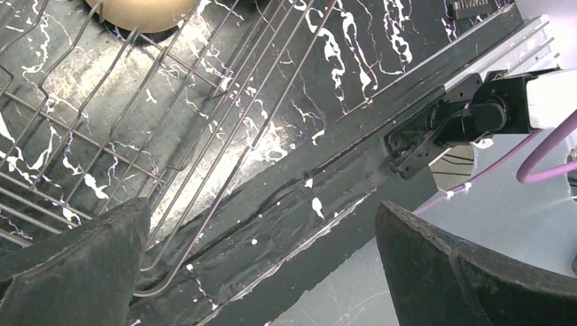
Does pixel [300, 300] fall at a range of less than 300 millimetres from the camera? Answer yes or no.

No.

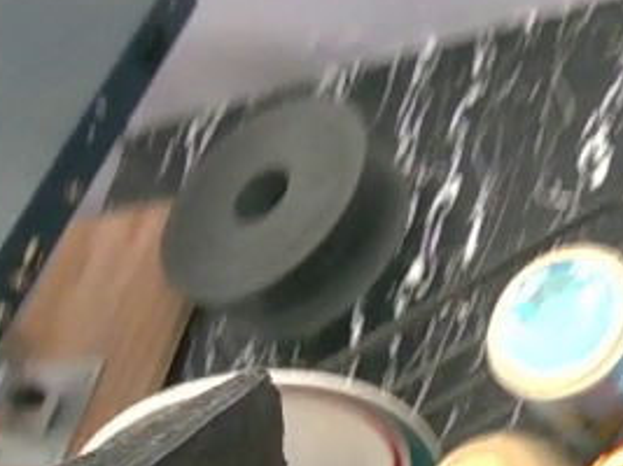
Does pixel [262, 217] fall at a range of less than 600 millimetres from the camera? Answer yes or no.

No.

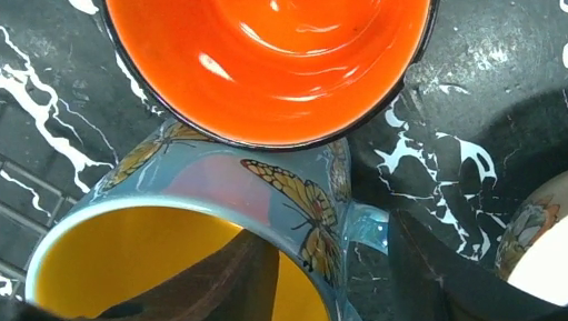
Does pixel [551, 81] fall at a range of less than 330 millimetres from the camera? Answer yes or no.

Yes.

